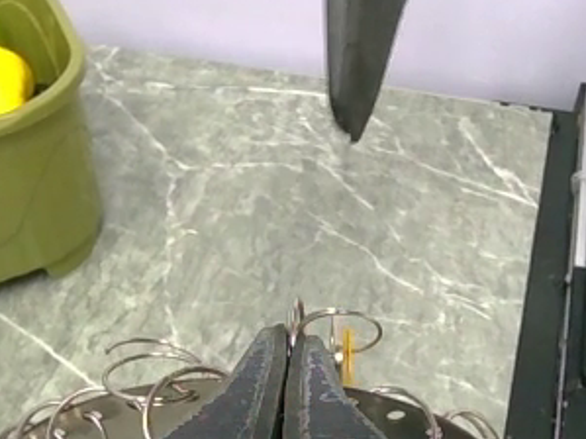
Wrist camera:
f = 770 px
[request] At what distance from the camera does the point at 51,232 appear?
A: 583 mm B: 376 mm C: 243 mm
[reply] A
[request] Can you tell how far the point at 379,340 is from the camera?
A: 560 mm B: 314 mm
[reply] A
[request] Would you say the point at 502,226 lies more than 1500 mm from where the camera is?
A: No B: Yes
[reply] A
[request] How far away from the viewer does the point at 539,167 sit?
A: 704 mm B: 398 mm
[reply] A
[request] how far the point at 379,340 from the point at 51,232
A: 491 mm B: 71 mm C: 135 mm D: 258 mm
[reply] D
